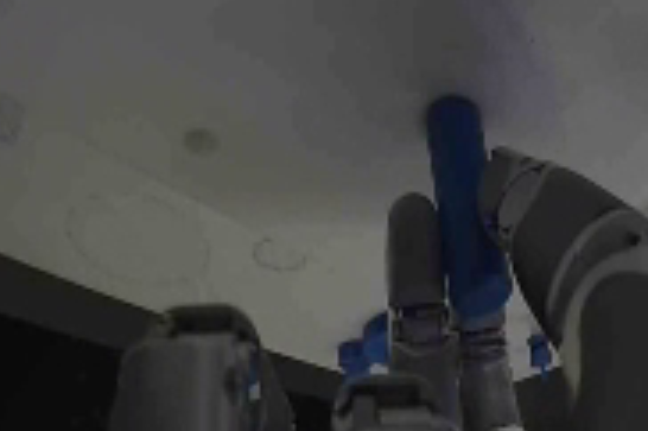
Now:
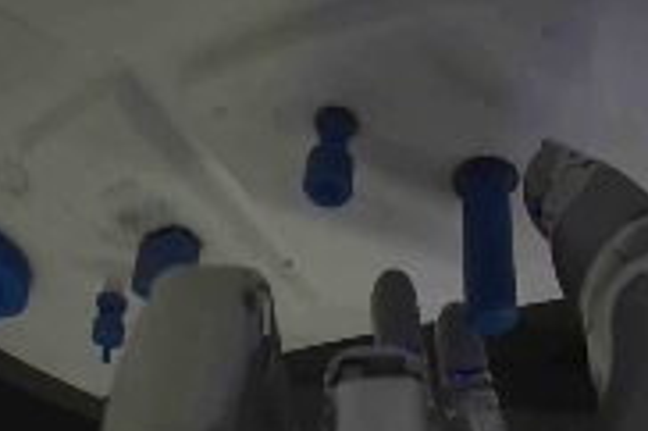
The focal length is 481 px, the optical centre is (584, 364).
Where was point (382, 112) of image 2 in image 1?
out of view
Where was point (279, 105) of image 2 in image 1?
out of view
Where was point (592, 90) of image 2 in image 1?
out of view
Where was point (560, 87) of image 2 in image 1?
out of view
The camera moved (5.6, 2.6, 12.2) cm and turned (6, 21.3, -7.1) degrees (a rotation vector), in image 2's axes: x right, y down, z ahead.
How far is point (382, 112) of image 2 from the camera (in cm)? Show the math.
Match in image 1: out of view, so can't triangulate
Estimated depth: about 11.9 cm
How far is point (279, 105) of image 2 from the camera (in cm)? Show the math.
Match in image 1: out of view, so can't triangulate
Estimated depth: about 10.6 cm
